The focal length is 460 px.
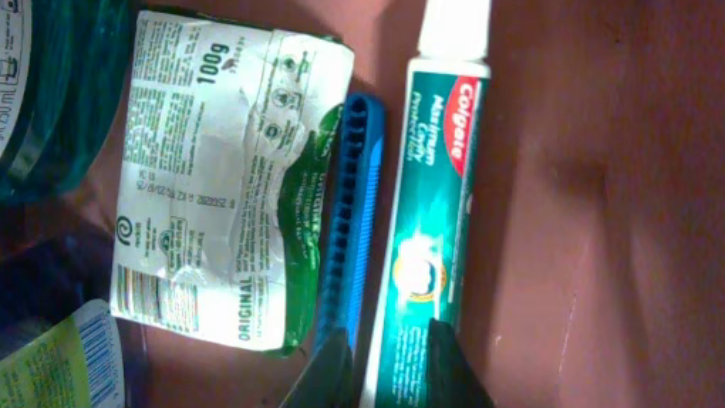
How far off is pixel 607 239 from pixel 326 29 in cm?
10.5

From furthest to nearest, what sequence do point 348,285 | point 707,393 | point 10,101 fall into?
1. point 348,285
2. point 10,101
3. point 707,393

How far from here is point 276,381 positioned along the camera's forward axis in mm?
162

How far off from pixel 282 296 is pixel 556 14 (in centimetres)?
11.0

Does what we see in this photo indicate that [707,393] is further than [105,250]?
No

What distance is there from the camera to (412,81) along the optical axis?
118mm

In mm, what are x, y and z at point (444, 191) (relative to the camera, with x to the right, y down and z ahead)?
(21, -3, 120)

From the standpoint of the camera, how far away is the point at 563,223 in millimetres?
139

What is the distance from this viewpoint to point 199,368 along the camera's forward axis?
0.542ft

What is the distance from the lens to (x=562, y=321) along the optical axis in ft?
0.47

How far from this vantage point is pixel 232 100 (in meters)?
0.11

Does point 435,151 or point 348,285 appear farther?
point 348,285

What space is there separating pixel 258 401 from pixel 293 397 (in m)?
0.11

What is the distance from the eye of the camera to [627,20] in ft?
0.41

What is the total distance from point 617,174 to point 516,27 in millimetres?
51

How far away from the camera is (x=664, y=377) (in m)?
0.09

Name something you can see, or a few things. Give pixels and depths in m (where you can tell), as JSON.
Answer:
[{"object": "reddish-brown floor", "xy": [660, 142], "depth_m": 0.107}, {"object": "blue ribbed plastic strip", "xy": [357, 199], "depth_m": 0.139}, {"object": "clear teal mouthwash bottle", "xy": [6, 57]}, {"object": "toothpaste tube", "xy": [421, 213], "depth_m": 0.121}]

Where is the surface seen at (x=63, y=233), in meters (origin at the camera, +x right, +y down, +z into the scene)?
(-0.103, 0.010, 0.160)
